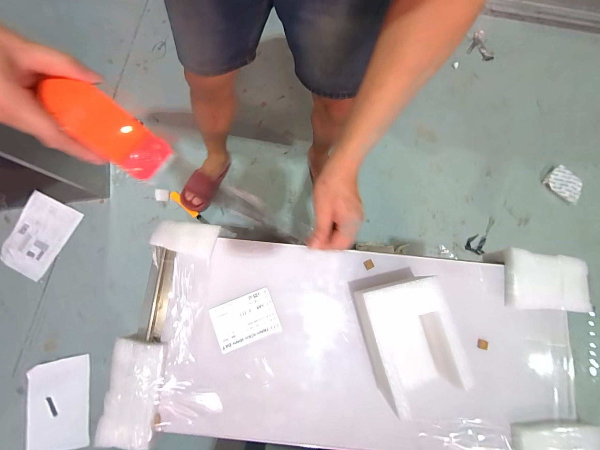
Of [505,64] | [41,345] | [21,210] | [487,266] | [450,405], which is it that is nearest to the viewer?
[450,405]

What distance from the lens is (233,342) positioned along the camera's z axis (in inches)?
17.33

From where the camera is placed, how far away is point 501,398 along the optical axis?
1.336 ft

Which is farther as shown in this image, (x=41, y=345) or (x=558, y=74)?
(x=558, y=74)

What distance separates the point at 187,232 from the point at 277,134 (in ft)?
2.705

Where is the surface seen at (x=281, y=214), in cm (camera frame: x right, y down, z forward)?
(-7.3, -4.1, 105.2)

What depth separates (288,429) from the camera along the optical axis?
417 mm

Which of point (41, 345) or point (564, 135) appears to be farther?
point (564, 135)

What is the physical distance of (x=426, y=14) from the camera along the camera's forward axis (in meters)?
0.289

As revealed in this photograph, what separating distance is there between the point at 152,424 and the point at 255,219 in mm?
729

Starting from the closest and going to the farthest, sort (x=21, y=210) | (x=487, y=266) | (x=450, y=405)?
(x=450, y=405) < (x=487, y=266) < (x=21, y=210)

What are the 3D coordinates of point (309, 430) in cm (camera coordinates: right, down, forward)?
(1.5, 31.8, 41.4)

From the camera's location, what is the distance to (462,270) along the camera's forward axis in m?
0.463

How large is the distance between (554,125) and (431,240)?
2.396 ft

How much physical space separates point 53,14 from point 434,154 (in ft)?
5.909

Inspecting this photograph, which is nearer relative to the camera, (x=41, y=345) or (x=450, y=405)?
(x=450, y=405)

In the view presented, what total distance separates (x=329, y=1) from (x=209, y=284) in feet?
1.632

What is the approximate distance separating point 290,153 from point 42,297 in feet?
3.581

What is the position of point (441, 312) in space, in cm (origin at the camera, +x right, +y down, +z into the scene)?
(19.6, 12.1, 37.0)

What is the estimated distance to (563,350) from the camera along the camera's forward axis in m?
0.406

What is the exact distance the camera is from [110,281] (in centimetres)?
101.8

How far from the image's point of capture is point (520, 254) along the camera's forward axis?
44.9 centimetres

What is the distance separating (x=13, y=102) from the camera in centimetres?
27.1
